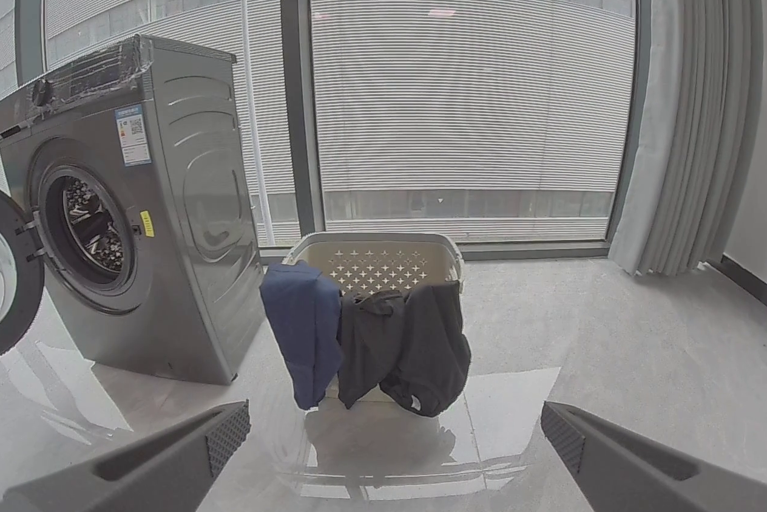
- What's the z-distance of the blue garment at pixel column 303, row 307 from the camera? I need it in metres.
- 0.562 metres.
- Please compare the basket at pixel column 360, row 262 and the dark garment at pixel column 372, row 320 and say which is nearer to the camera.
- Pretty sure it's the dark garment.
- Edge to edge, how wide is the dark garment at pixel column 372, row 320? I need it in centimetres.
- 11.0 centimetres, roughly.
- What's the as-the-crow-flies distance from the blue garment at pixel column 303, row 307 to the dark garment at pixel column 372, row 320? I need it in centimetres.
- About 12.8 centimetres apart.
